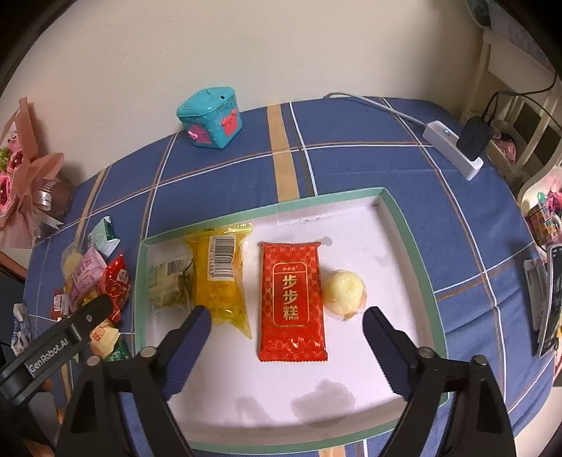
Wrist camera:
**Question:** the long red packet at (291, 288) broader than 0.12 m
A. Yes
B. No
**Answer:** B.

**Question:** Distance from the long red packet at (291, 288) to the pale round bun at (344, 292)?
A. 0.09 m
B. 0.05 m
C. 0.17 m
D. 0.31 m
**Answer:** B.

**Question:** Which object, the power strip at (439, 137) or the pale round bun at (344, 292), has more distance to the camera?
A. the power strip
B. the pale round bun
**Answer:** A.

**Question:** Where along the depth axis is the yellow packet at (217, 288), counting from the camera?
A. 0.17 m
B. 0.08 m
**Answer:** A.

